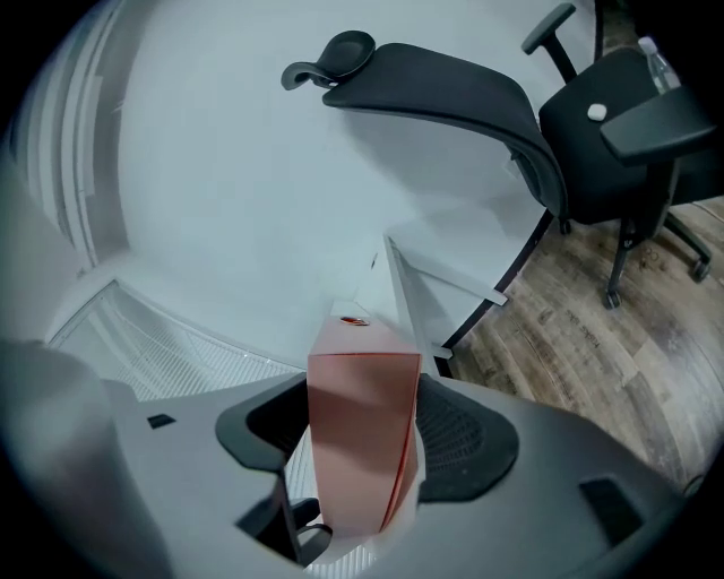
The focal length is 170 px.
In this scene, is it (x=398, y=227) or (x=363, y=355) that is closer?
(x=363, y=355)

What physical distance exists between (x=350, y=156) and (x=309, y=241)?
37.2cm

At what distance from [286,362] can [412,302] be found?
26.35 inches

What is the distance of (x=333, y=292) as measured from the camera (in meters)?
0.841

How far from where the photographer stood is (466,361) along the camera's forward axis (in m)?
0.877

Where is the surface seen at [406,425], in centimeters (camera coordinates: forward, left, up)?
(9.2, -2.8, -8.8)

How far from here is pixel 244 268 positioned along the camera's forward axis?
0.770 metres

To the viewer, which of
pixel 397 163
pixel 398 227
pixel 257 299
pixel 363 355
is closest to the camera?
pixel 363 355

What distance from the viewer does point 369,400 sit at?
0.090 meters

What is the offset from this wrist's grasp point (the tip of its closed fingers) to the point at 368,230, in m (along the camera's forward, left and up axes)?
(0.563, -0.024, 0.293)

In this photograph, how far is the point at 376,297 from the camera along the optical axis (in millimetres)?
459

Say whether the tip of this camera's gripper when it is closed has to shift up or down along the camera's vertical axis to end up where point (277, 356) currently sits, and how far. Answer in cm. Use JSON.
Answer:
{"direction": "down", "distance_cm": 26.7}

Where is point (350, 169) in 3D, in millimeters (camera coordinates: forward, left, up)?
(546, 51, 439)

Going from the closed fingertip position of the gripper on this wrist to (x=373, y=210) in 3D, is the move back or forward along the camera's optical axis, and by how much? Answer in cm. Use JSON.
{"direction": "forward", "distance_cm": 52.2}

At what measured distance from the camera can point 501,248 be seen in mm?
674

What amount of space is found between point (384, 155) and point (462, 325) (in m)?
0.946

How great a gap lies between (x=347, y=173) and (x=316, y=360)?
659 mm

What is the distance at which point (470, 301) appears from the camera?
82.8 centimetres

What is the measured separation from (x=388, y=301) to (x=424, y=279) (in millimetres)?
480

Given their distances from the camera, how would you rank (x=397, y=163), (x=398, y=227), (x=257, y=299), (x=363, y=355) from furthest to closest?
(x=257, y=299), (x=398, y=227), (x=397, y=163), (x=363, y=355)

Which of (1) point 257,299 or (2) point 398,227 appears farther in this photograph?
(1) point 257,299

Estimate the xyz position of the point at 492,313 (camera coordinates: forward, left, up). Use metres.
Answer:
(0.826, -0.724, -0.138)

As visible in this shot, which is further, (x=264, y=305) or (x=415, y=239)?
(x=264, y=305)

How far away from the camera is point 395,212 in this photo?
628 millimetres

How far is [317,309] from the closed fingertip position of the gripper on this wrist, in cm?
83.0

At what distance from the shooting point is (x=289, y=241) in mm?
698

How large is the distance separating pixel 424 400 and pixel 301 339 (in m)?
0.866
